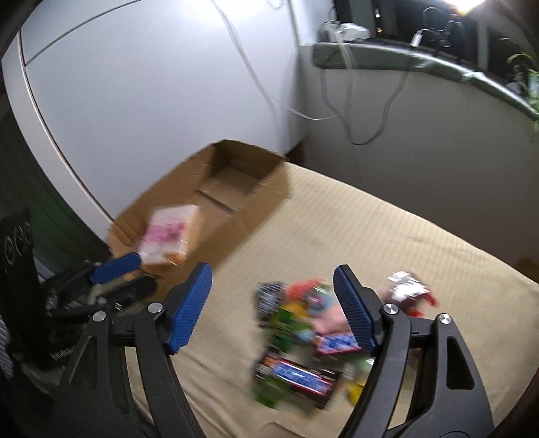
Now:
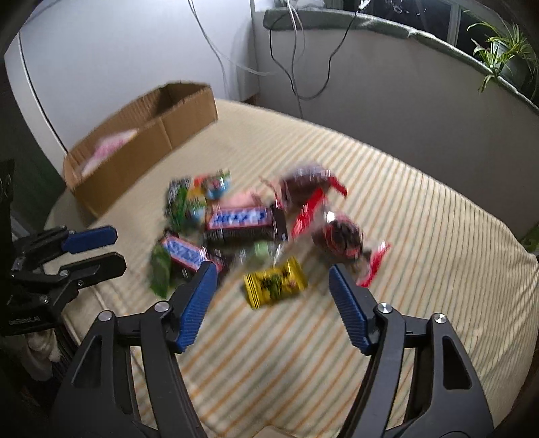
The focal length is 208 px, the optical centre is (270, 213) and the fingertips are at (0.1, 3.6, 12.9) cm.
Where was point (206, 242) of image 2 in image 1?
[316, 362]
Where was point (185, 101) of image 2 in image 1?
[263, 184]
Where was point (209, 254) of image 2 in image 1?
[320, 374]
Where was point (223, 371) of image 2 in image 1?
out of view
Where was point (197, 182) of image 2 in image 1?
[297, 294]
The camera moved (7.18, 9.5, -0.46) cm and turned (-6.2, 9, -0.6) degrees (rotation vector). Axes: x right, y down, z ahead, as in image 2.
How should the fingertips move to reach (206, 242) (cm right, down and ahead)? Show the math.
Match in image 1: (316, 362)
Lens distortion: too large to triangulate
Depth by eye ≈ 17.9 cm
Right of the camera ≈ -5.8 cm
Down from the camera ≈ 2.6 cm
Offset = (right, down, depth) − fingertips = (-5.8, 2.6, 17.9) − (0.1, 3.6, 12.9) = (-5.9, -1.0, 5.0) cm
Is that point where the fingertips would close? no
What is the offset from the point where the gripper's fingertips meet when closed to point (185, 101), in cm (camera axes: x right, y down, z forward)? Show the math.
Match in image 1: (263, 184)
Lens distortion: too large to triangulate
Depth by eye ≈ 24.1 cm
Right of the camera ≈ -11.9 cm
Down from the camera ≈ -15.6 cm
Offset = (right, down, depth) − fingertips = (-11.9, -15.6, 24.1) − (0.1, 3.6, 12.9) = (-12.0, -19.2, 11.2) cm
Is that point where the fingertips would close? no
